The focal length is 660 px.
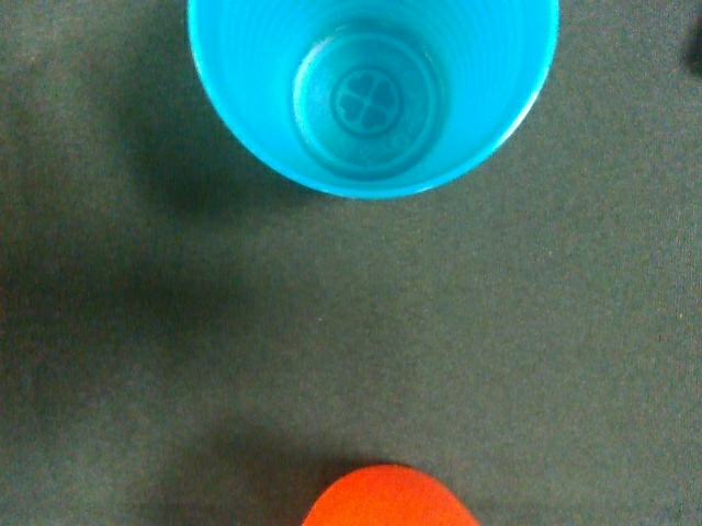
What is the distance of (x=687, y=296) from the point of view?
22.3cm

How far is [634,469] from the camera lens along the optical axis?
0.736 ft

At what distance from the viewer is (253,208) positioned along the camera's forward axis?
0.224 metres

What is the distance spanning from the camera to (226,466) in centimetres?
22.6

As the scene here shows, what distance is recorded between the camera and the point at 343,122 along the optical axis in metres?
0.220

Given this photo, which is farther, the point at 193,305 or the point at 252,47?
the point at 193,305

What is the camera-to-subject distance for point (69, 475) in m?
0.226

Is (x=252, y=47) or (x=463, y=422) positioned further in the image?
(x=463, y=422)

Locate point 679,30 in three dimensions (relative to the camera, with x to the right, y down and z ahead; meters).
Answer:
(0.107, -0.077, 0.221)

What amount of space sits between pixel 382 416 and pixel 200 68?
0.434ft

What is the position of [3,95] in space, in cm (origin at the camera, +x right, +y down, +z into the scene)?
(-11.6, -5.6, 22.4)

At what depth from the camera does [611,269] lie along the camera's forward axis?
0.730 ft

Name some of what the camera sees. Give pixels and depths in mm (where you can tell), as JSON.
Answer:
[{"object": "red cup", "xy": [389, 500]}, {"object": "blue cup", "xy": [371, 93], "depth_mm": 220}]

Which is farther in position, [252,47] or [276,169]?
[252,47]

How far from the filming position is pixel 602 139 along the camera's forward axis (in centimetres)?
22.2

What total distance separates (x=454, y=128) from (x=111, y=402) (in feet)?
0.472

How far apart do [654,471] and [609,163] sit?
10.4cm

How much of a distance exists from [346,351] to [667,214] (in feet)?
0.379
